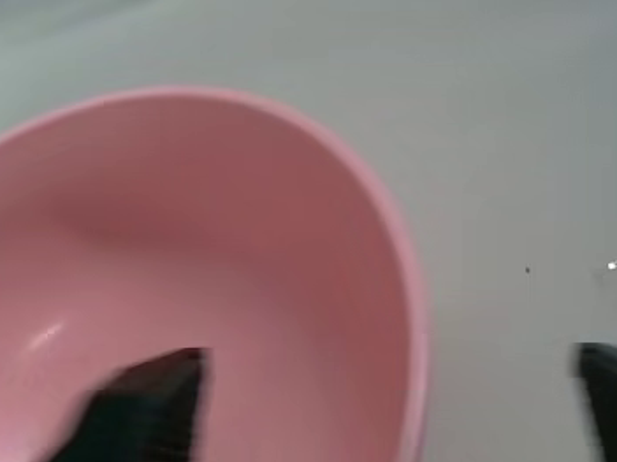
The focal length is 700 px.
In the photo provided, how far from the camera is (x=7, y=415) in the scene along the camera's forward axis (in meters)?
0.178

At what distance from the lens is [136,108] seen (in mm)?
162

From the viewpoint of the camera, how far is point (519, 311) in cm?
16.2

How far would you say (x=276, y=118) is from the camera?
13.7 cm

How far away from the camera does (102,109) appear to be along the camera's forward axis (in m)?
0.164

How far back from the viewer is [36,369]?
0.596ft
